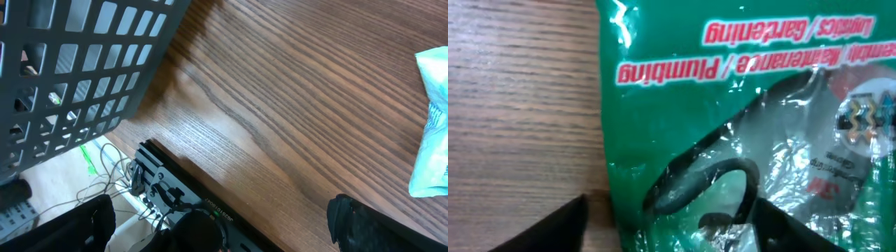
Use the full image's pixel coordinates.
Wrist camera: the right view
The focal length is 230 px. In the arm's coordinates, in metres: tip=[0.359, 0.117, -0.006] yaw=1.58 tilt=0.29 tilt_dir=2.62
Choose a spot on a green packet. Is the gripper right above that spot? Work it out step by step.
Green packet: at (741, 119)
Spot straight below the gripper: (669, 208)
Error right in the picture ≈ 0.031 m
Error up in the picture ≈ 0.037 m
Picture right, in the arm's axes = (cos(yaw), sin(yaw)) = (cos(1.58), sin(1.58)) = (-0.009, 1.000)
Picture up, in the arm's axes = (-sin(yaw), cos(yaw)) = (-1.000, -0.009)
Move = error right × picture right + error up × picture up = 0.031 × (-0.009, 1.000) + 0.037 × (-1.000, -0.009) = (-0.037, 0.031) m
New position = tip + move = (0.359, 0.117) + (-0.037, 0.031) = (0.322, 0.148) m
Distance to move = √((-0.037)² + 0.031²) = 0.048 m
Lined up (within 0.02 m)? 0.048 ≥ 0.02, so no
